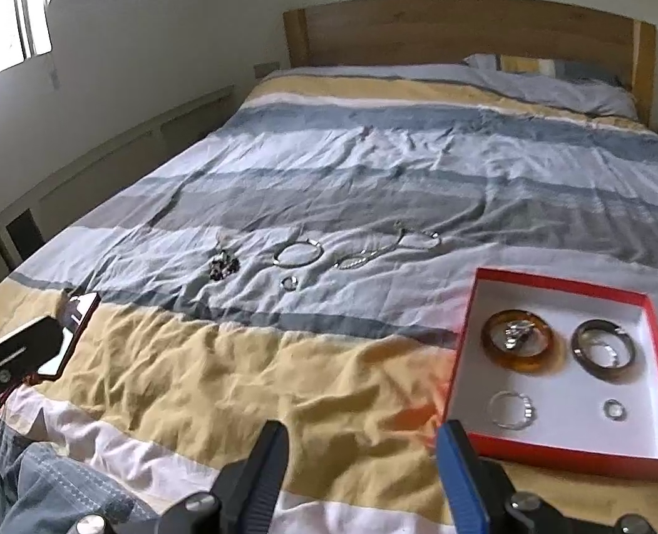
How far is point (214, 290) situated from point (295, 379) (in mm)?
206

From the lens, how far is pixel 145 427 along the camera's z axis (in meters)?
0.325

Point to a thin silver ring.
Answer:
[510, 409]

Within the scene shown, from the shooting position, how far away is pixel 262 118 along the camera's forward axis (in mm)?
1349

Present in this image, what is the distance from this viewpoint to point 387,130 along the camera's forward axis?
3.369ft

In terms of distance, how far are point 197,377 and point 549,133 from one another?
109.1 centimetres

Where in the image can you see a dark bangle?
(605, 353)

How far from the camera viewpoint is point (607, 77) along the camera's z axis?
124.4 centimetres

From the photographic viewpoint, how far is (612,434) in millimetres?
240

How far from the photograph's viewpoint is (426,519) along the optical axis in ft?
0.720

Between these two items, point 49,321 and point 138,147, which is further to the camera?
point 138,147

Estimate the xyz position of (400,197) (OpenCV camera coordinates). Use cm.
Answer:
(11.8, -11.8, 63.6)

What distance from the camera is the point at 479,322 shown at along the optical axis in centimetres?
36.8

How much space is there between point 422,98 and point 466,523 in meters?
1.476

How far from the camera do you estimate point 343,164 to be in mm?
800

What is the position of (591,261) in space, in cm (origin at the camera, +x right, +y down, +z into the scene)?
(34.2, -2.1, 42.2)

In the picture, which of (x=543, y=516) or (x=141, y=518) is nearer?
(x=543, y=516)

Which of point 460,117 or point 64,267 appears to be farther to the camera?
point 460,117

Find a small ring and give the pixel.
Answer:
(613, 409)

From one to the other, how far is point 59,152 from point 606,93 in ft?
7.283

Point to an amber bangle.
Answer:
[522, 341]
